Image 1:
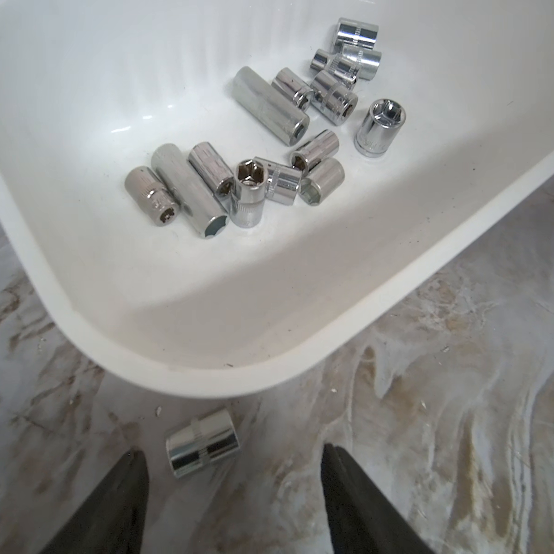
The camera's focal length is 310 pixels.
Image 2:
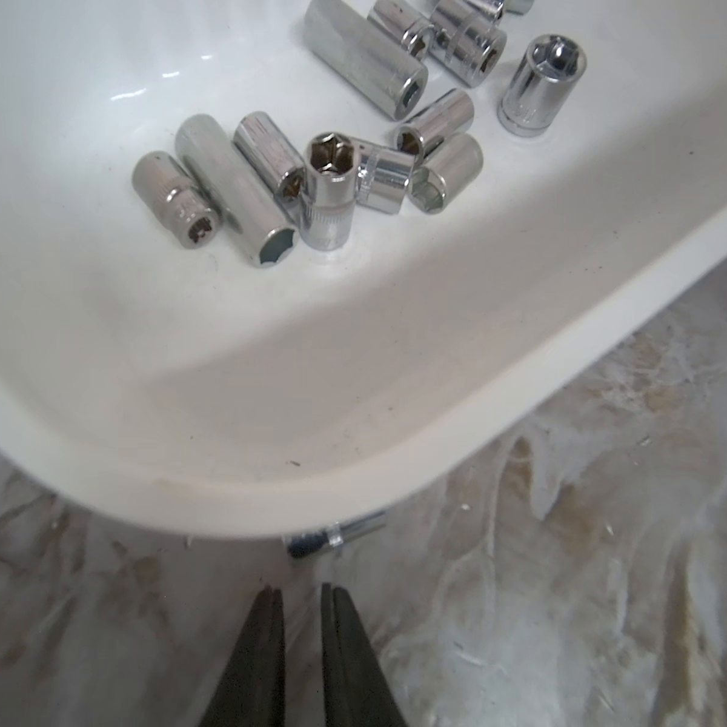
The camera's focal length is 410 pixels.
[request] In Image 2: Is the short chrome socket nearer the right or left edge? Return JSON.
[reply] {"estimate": "left"}
